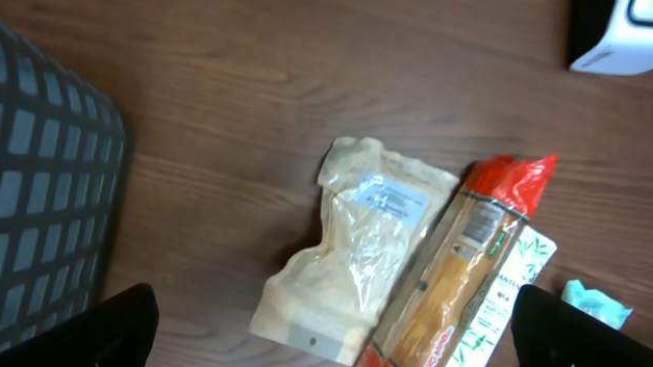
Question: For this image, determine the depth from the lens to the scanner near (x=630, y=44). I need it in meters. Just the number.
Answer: 0.32

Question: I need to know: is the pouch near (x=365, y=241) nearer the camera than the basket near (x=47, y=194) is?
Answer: no

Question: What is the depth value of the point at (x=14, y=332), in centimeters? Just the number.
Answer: 22

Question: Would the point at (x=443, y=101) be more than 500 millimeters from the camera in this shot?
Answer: no

